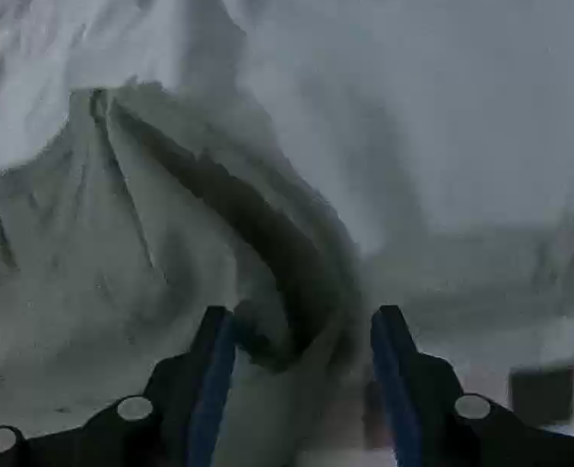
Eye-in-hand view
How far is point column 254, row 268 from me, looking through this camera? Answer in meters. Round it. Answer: About 0.15 m.
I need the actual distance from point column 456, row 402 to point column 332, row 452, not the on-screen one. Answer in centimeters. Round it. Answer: About 9 cm.
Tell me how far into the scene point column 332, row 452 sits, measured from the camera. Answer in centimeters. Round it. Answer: About 15 cm.
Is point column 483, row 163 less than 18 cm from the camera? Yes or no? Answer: Yes.
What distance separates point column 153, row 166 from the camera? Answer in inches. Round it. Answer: About 7 in.
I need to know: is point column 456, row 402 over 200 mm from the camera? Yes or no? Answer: No.
